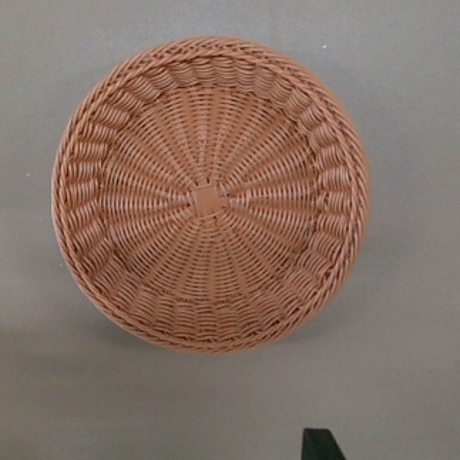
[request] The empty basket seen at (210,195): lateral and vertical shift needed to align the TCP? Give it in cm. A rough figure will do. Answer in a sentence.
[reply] I'd say 4 cm to the right and 5 cm up.
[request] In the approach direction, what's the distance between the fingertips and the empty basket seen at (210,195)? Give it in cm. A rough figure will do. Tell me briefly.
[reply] Around 40 cm forward.
